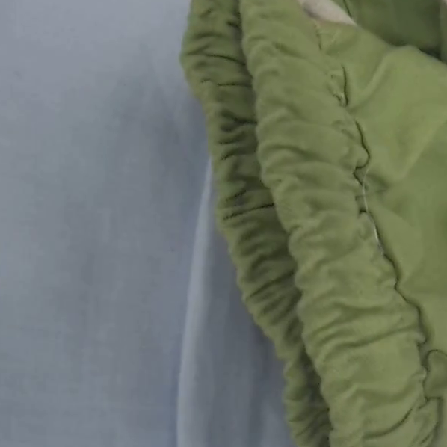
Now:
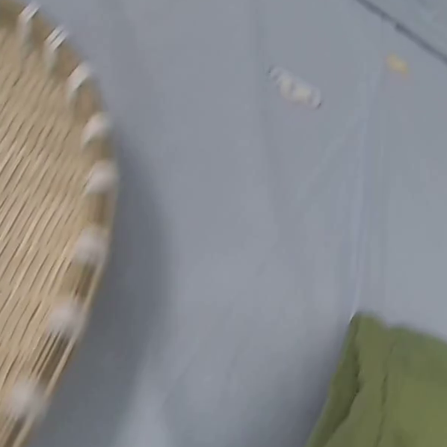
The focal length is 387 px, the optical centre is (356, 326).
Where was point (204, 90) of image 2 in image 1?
out of view
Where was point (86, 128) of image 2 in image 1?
out of view
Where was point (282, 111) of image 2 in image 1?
out of view
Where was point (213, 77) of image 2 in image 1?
out of view
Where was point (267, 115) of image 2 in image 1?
out of view
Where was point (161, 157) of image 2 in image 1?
out of view
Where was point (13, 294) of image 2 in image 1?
out of view
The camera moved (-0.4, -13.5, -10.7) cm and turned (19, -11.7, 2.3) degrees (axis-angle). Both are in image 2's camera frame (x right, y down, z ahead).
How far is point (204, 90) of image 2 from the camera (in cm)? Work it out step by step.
In image 1: out of view, so can't triangulate
Depth by eye ≈ 24.1 cm
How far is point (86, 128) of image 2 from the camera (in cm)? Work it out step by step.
In image 1: out of view, so can't triangulate
Depth by eye ≈ 12.7 cm
